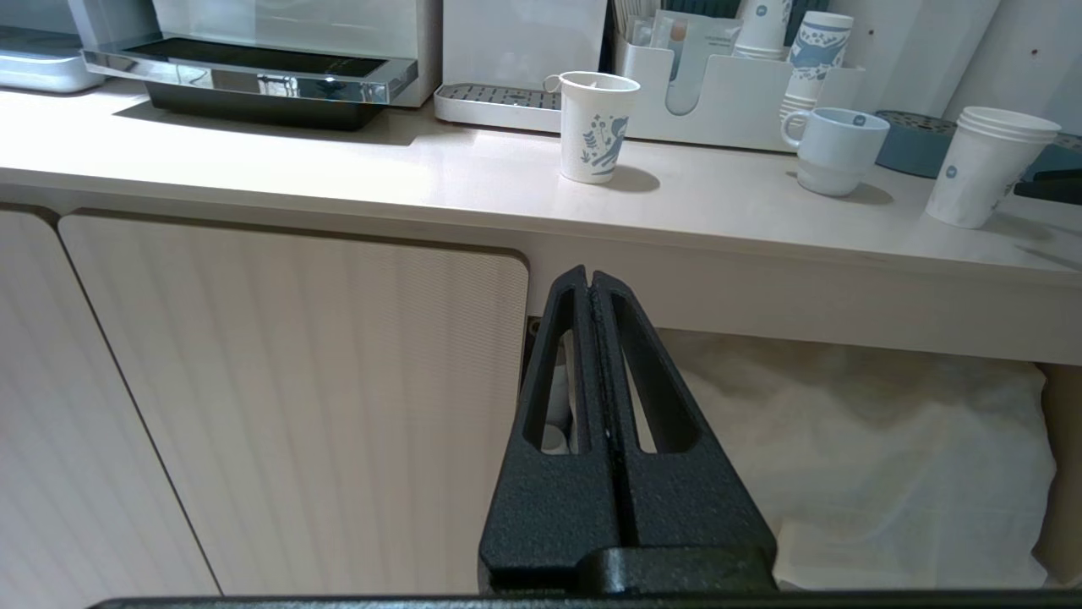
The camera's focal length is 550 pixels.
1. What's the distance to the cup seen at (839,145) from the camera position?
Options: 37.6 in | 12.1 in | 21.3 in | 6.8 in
21.3 in
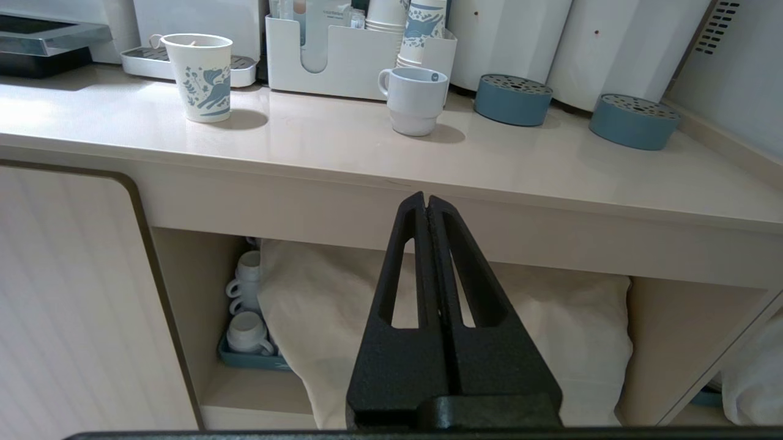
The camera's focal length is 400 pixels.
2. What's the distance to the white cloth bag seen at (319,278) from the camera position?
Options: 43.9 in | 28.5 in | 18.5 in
28.5 in
